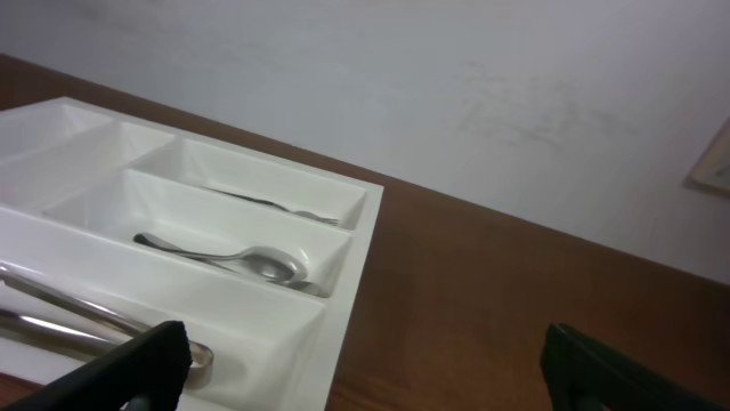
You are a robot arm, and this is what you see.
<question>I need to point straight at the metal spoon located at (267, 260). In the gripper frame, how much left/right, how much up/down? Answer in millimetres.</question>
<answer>Left: 94 millimetres, down: 130 millimetres</answer>
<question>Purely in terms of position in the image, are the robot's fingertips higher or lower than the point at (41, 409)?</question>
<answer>Higher</answer>
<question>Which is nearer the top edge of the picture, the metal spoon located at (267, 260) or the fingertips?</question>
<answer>The metal spoon located at (267, 260)</answer>
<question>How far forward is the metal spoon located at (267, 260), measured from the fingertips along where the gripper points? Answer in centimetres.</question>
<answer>23.4 centimetres</answer>
